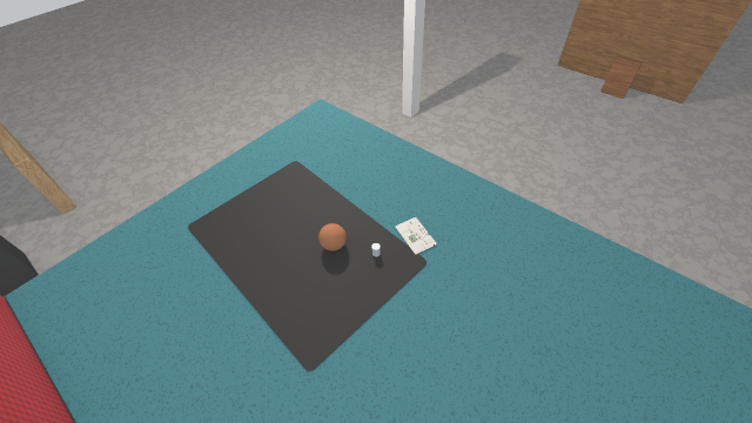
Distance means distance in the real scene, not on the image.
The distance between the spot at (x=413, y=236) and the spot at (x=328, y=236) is 18.3 centimeters.
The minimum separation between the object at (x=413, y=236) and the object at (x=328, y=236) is 11.4 centimeters.
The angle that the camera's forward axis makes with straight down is 41°.
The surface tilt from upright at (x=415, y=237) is 90°.
